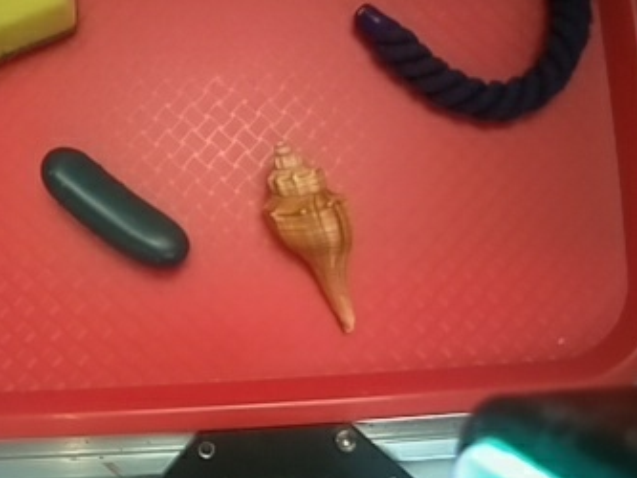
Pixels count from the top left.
<question>What is the depth value of the sponge? A rough figure will do. If it isn't there, say can't see it.</question>
<answer>0.25 metres</answer>
